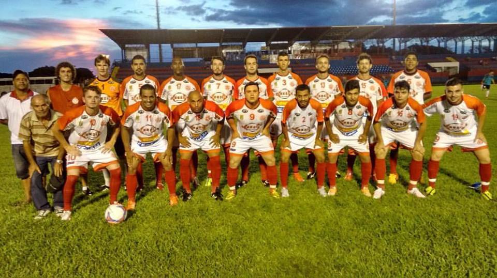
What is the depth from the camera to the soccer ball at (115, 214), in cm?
405.1
